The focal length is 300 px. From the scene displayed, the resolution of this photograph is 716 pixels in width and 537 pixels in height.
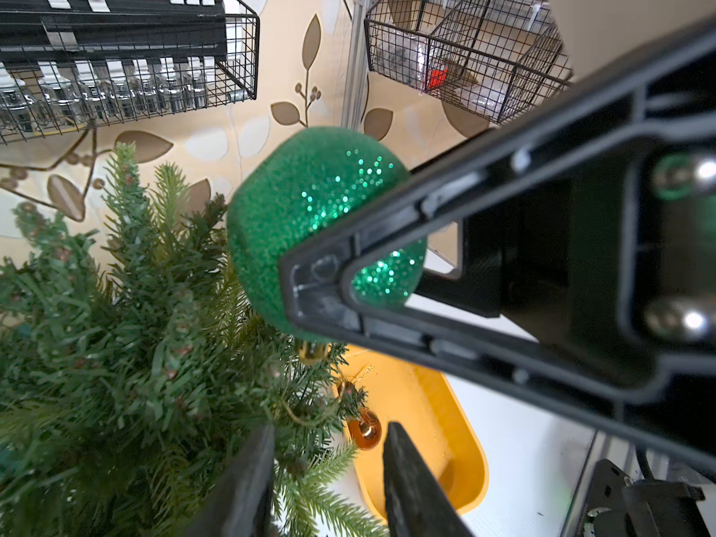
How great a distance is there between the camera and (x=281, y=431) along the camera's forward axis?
14.4 cm

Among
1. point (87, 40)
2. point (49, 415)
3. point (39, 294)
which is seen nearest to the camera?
point (39, 294)

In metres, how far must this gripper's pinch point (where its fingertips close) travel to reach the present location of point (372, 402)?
0.394

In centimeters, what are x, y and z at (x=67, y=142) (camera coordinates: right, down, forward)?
(-39.4, -16.0, 36.9)

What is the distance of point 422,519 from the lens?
0.062 metres

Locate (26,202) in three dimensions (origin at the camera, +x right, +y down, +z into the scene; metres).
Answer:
(-0.453, -0.085, 0.365)

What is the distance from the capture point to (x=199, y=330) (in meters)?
0.105

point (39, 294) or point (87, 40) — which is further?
point (87, 40)

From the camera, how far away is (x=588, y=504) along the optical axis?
43.0 cm

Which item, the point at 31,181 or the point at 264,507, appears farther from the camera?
the point at 31,181

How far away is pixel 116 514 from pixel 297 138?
0.647 feet

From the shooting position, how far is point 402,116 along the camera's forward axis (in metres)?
0.684

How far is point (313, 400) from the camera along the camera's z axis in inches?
6.20

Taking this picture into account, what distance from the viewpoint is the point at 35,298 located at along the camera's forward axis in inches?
4.13

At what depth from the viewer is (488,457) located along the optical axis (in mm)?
449

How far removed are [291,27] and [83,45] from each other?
1.278ft

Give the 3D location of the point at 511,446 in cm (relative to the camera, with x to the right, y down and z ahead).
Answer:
(22.3, 24.6, 46.5)

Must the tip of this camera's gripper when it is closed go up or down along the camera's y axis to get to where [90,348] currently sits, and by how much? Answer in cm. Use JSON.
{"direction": "up", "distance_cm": 2.1}

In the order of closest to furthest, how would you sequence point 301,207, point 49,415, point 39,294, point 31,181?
point 301,207
point 39,294
point 49,415
point 31,181

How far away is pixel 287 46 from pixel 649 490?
2.528ft

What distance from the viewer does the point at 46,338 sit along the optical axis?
9.6cm

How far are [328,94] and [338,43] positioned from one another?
0.296ft

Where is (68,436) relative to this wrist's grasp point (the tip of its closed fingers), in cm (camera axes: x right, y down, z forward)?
(-10.6, 1.2, 1.3)

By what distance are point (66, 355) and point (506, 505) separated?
1.672ft

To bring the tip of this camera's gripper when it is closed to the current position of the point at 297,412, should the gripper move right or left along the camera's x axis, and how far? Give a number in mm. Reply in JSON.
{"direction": "left", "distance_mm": 23}

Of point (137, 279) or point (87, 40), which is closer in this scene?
point (137, 279)

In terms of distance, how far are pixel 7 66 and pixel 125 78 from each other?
0.080 m
